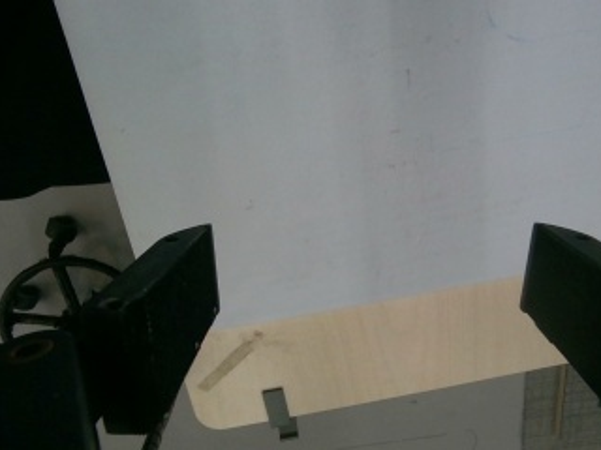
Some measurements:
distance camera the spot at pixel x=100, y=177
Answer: approximately 18.5 in
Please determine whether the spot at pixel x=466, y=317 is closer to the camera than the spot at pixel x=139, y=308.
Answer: no
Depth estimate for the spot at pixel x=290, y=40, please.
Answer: approximately 11.7 in
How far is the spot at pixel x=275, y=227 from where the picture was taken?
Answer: approximately 13.4 in
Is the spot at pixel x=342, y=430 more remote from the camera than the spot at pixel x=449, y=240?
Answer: yes
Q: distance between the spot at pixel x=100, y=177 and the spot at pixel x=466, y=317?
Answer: approximately 16.4 in
